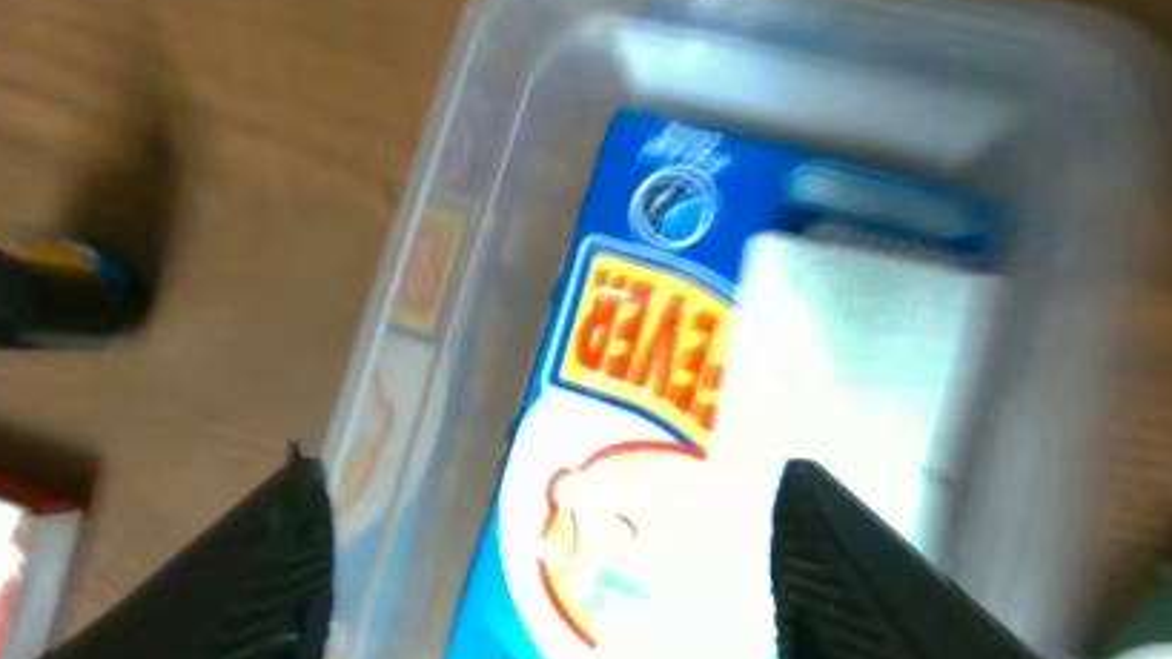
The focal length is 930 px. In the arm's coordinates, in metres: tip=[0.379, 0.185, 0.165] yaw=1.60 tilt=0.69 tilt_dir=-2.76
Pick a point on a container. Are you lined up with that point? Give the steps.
Container: at (990, 87)
Going straight down, the gripper lands at: (698, 457)
Error right in the picture ≈ 0.061 m
Error up in the picture ≈ 0.072 m
Picture right, in the arm's axes = (cos(yaw), sin(yaw)) = (cos(1.60), sin(1.60)) = (-0.029, 1.000)
Picture up, in the arm's axes = (-sin(yaw), cos(yaw)) = (-1.000, -0.029)
Move = error right · picture right + error up · picture up = 0.061 · (-0.029, 1.000) + 0.072 · (-1.000, -0.029) = (-0.074, 0.059) m
Goal = tip + move = (0.379, 0.185) + (-0.074, 0.059) = (0.305, 0.244) m
Length of the move = √((-0.074)² + 0.059²) = 0.095 m
Lined up (within 0.02 m)? 0.095 ≥ 0.02, so no
